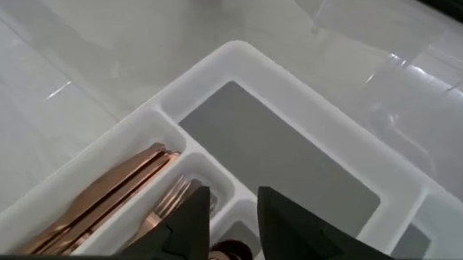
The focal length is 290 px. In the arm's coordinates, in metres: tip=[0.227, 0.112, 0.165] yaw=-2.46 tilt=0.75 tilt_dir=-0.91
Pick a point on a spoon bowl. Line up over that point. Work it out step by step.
Spoon bowl: at (227, 259)
Where the gripper would land: (214, 234)
Error right in the image ≈ 0.009 m
Error up in the image ≈ -0.023 m
Image right, in the arm's axes = (cos(yaw), sin(yaw)) = (cos(-2.46), sin(-2.46)) = (-0.777, -0.630)
Image up, in the arm's axes = (-sin(yaw), cos(yaw)) = (0.630, -0.777)
Move = error right * image right + error up * image up = 0.009 * (-0.777, -0.630) + (-0.023) * (0.630, -0.777) = (-0.021, 0.012) m
New position = tip + move = (0.227, 0.112) + (-0.021, 0.012) = (0.206, 0.124) m
Distance to move = sqrt((-0.021)^2 + 0.012^2) = 0.024 m
Lined up before the move (within 0.02 m)? 0.024 >= 0.02, so no
